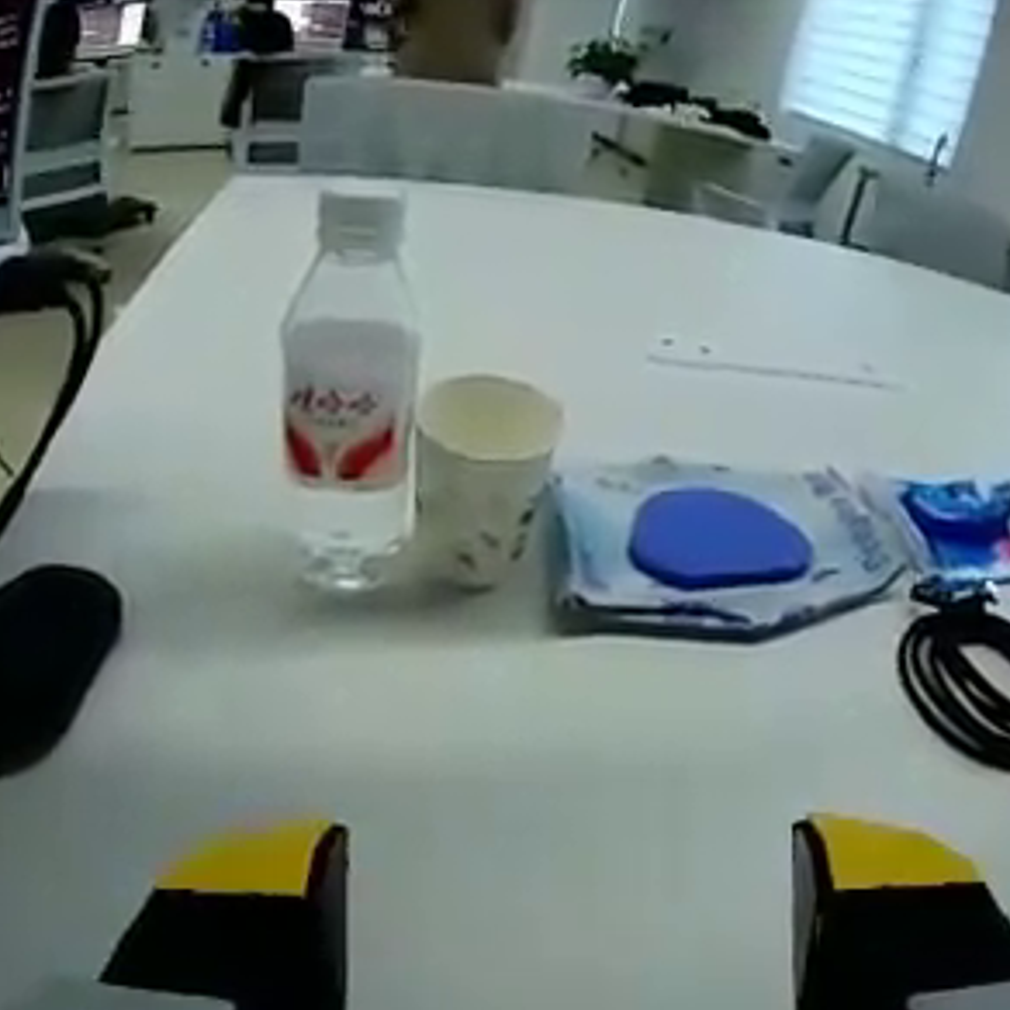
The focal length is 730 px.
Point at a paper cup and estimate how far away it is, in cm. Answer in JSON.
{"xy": [485, 479], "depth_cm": 29.1}
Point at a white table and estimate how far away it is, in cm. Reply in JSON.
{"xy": [586, 828], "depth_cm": 24.6}
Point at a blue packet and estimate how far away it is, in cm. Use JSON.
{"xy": [959, 520], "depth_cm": 43.8}
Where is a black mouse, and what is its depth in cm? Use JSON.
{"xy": [29, 662], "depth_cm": 21.9}
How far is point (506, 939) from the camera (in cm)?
20.6
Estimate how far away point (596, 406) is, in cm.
51.0
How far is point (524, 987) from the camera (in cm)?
19.3
